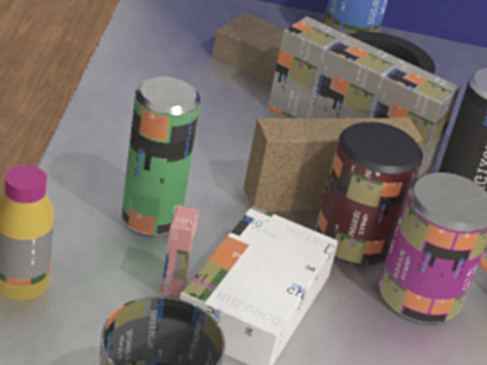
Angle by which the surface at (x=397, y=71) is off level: 0°
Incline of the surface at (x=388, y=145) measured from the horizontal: 0°
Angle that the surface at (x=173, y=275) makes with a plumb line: 0°
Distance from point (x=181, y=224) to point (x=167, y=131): 8 cm
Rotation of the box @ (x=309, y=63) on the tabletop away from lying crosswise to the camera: 34°
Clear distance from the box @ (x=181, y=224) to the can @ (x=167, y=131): 4 cm
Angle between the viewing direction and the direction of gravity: 54°
